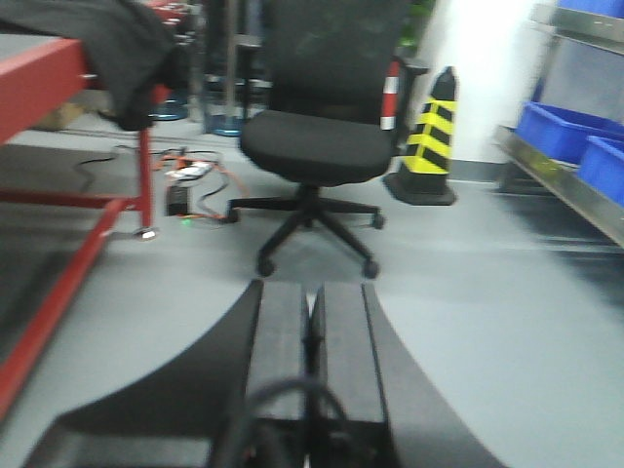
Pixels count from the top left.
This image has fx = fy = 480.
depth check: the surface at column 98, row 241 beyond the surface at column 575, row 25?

no

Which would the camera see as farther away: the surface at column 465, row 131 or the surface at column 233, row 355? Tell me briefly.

It would be the surface at column 465, row 131.

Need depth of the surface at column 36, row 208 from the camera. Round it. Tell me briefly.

The camera is 1.8 meters from the surface at column 36, row 208.

